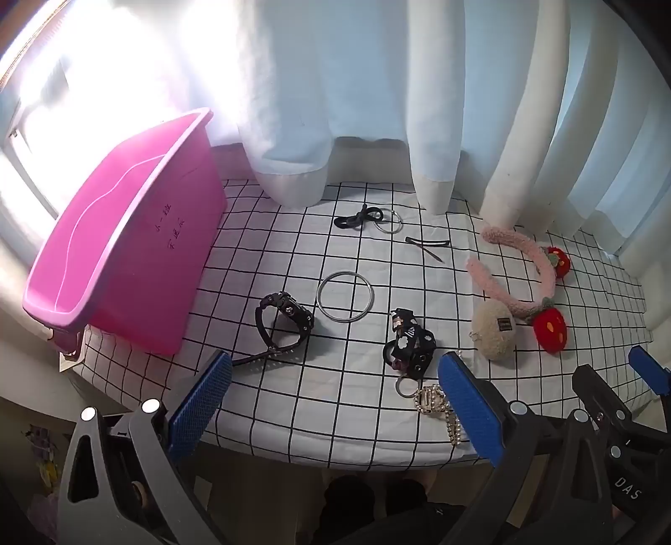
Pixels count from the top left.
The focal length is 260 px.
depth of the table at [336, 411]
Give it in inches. I'd say 10.1 inches.
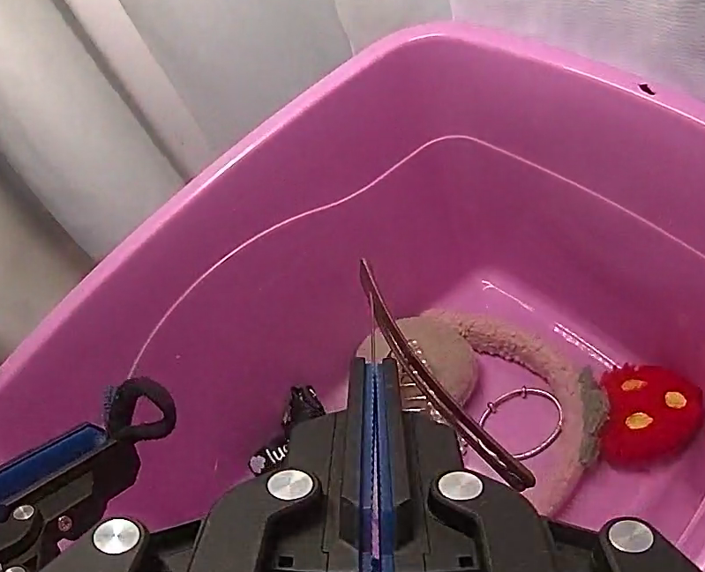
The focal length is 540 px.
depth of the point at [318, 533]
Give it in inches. I'd say 3.0 inches.
